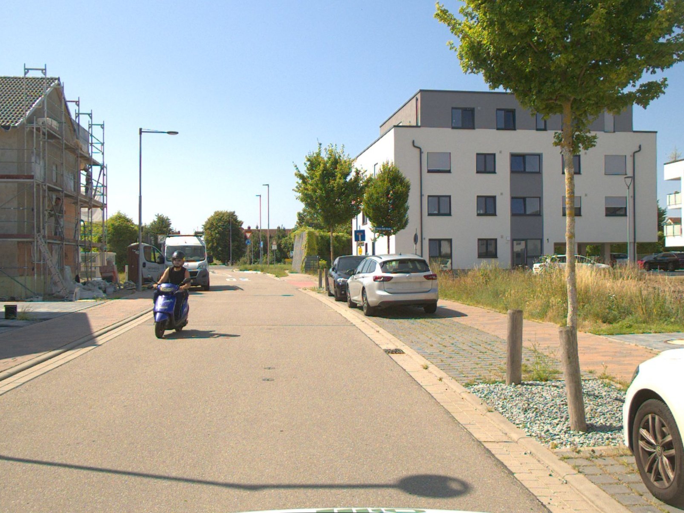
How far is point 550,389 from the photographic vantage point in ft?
24.3

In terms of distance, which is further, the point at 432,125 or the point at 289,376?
the point at 432,125

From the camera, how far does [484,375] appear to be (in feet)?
28.8

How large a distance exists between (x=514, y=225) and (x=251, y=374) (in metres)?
41.7

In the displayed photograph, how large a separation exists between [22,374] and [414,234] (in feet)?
130

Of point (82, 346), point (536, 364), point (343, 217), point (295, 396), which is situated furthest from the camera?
point (343, 217)

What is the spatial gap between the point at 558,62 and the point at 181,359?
21.7 ft

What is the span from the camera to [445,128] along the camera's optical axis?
47815 millimetres

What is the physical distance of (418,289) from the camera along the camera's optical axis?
16.8 metres

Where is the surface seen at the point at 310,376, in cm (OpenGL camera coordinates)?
(-41, -150, -904)

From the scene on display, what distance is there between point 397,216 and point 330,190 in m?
9.62

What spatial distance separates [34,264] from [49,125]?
5306mm

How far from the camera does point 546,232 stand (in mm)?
48979

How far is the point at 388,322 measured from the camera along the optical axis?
51.6ft

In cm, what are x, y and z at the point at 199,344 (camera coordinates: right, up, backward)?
(-249, -146, -1206)

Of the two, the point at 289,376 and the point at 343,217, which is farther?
the point at 343,217

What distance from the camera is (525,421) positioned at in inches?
255

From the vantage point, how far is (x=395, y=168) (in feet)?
155

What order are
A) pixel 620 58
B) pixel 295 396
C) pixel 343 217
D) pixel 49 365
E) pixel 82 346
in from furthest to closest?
pixel 343 217 > pixel 82 346 > pixel 49 365 > pixel 295 396 > pixel 620 58

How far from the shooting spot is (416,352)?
10997 mm

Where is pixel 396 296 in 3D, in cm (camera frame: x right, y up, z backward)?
(130, -92, -1661)

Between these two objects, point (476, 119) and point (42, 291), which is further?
point (476, 119)

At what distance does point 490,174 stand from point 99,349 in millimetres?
40394
